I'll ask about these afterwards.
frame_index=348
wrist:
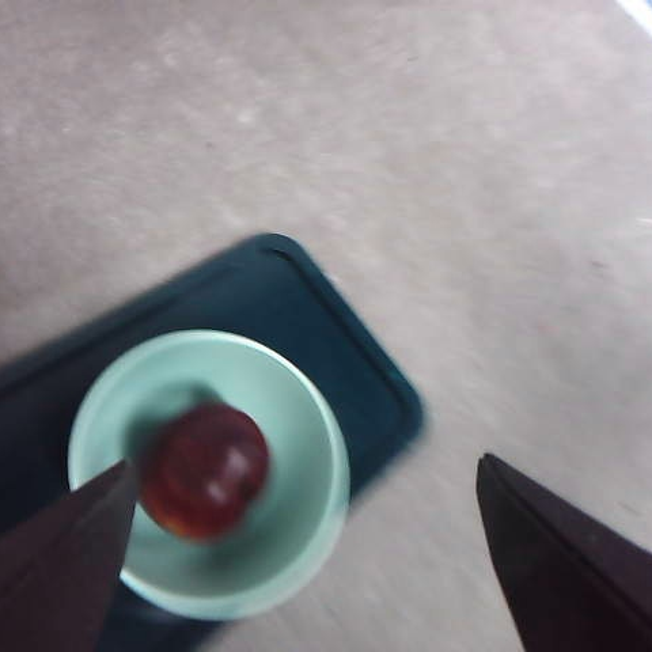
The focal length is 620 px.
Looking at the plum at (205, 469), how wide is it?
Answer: around 5.8 cm
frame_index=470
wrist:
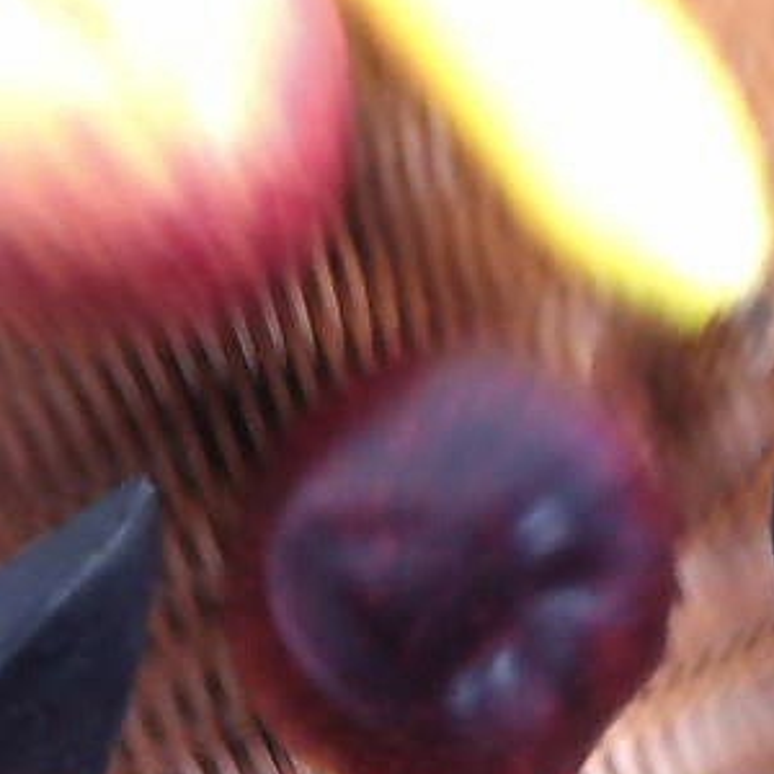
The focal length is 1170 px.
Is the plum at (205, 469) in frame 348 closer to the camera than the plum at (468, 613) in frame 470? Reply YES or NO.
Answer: NO
